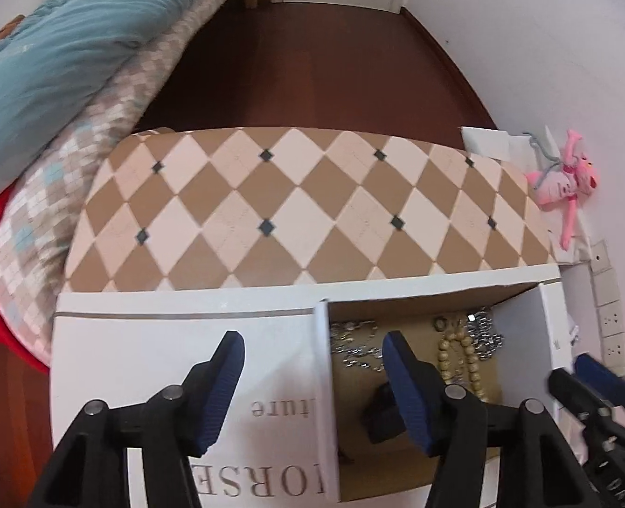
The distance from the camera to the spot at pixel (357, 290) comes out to 23.7 cm.
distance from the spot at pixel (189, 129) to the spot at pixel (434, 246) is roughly 95.3 cm
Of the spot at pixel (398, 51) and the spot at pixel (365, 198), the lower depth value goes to the spot at pixel (365, 198).
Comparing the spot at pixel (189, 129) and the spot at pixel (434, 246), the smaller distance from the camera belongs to the spot at pixel (434, 246).
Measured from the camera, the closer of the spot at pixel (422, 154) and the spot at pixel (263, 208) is the spot at pixel (263, 208).
